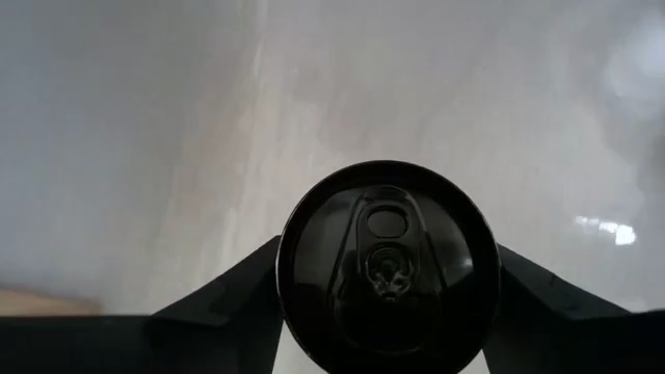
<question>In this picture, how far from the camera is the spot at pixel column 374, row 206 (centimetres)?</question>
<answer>8.6 centimetres from the camera.</answer>
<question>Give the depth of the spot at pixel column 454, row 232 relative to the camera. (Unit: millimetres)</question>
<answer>It's roughly 83 millimetres from the lens.</answer>
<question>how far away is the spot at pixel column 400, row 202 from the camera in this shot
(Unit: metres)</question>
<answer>Roughly 0.085 metres from the viewpoint.</answer>
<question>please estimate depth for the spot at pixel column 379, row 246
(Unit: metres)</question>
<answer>Approximately 0.082 metres.</answer>
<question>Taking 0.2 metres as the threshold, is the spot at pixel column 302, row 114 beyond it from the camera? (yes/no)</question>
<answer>Yes</answer>
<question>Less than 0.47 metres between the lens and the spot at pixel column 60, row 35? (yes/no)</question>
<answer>Yes</answer>
